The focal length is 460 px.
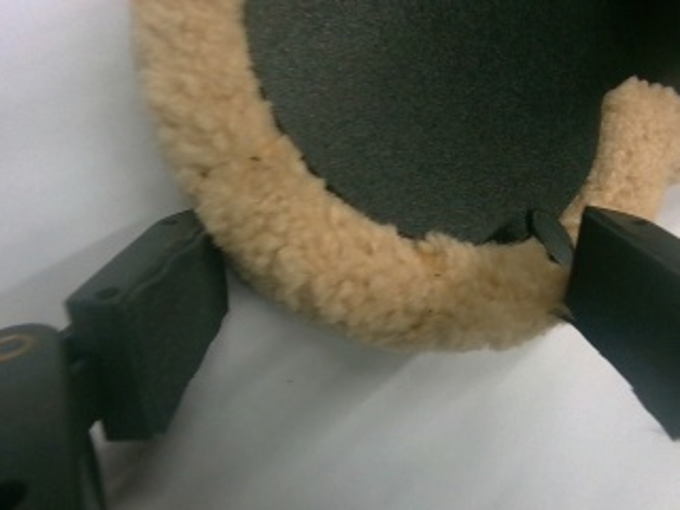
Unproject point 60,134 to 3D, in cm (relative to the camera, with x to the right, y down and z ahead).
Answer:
(-5.6, -2.4, 9.5)

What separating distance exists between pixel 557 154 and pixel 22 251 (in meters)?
0.121

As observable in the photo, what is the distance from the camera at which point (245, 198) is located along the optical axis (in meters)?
0.081

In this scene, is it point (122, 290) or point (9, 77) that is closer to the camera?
point (122, 290)

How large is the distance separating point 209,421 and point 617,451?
11.3 cm

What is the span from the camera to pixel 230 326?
0.326 feet

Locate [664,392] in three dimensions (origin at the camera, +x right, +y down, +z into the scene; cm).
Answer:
(5.2, 2.2, 7.1)

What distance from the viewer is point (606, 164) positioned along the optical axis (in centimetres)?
11.3

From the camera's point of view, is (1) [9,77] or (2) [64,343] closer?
(2) [64,343]

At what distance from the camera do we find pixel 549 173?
0.108 m

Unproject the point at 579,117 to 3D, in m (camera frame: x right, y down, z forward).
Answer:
(0.063, -0.036, 0.118)

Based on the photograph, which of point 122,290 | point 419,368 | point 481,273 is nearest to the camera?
point 122,290

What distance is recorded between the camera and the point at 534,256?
96 mm

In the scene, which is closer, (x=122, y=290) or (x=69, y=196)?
(x=122, y=290)

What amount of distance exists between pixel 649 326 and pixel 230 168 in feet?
0.254

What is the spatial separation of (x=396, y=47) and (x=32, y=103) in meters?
0.077

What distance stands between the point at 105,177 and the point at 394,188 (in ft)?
0.195

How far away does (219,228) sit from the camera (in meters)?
0.082

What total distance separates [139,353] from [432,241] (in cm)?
5.6

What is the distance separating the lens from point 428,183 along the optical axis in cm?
9.6

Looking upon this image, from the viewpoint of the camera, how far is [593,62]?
12.2cm

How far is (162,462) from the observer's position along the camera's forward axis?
0.091 m

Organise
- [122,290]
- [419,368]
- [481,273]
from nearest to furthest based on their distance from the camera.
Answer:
[122,290] → [481,273] → [419,368]
